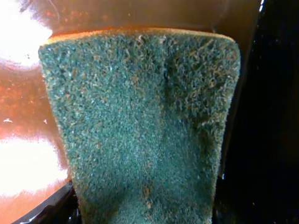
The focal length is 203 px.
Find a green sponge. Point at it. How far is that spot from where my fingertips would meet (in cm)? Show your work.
Where the fingertips would meet: pixel (146, 184), depth ≈ 9.5 cm
Green sponge: pixel (142, 124), depth ≈ 7.2 cm
Ahead = object depth − fingertip depth = 7.2 − 9.5 = -2.3 cm
Right of the fingertips ≈ -0.1 cm
Down from the fingertips ≈ -2.9 cm
Straight-line distance = √(ahead² + right² + down²) = √((-2.3)² + (-0.1)² + (-2.9)²) = 3.7 cm
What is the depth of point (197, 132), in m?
0.071
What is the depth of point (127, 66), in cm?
6.4
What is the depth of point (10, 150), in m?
0.083
